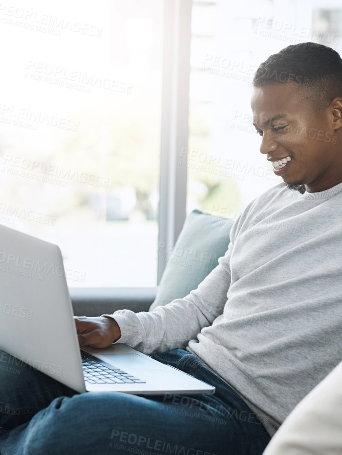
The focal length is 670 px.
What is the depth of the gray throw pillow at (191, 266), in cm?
193.9
